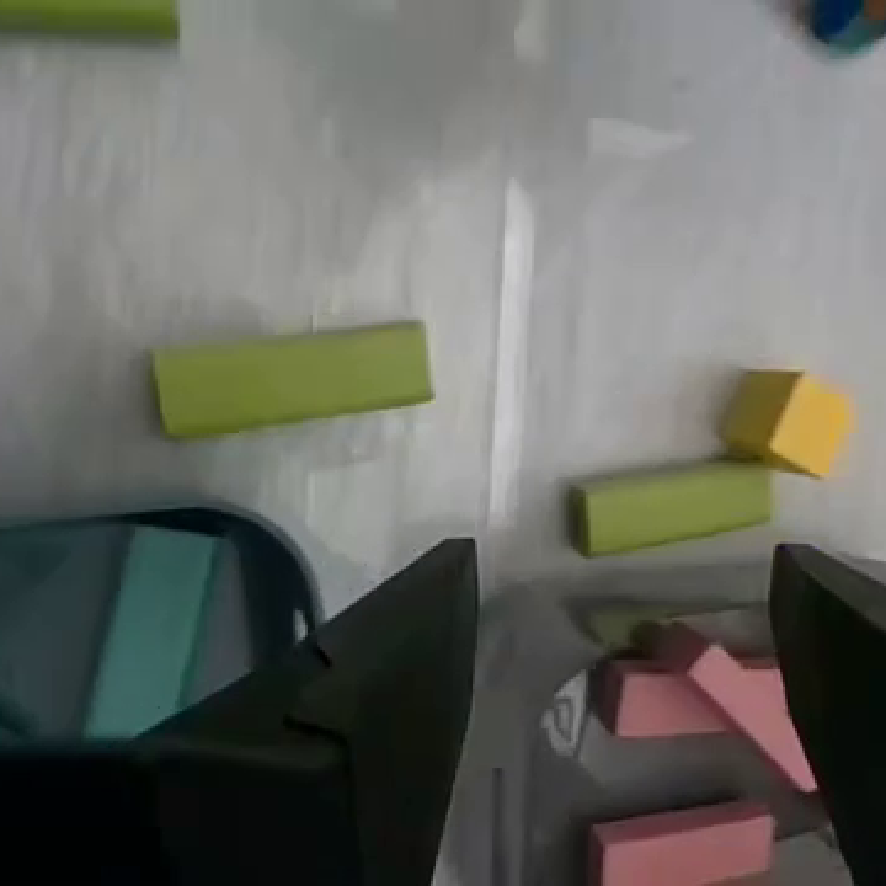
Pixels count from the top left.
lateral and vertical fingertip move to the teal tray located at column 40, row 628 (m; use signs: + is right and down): -0.155, +0.070
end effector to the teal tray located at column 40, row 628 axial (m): 0.094
